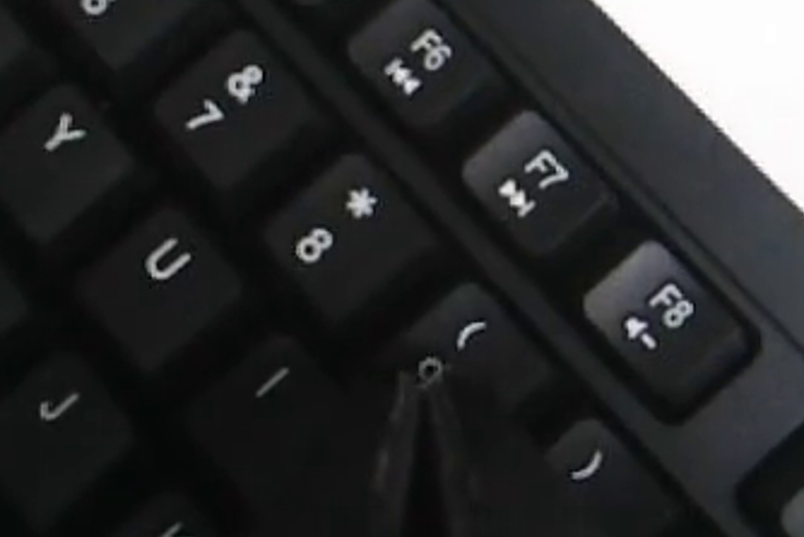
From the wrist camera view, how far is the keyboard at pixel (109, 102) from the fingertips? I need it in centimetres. Approximately 5.7 centimetres.
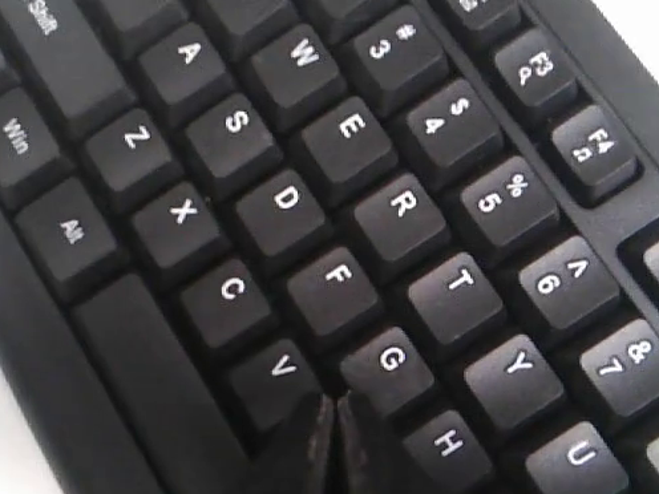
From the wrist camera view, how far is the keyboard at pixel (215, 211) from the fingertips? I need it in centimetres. Approximately 5.6 centimetres.
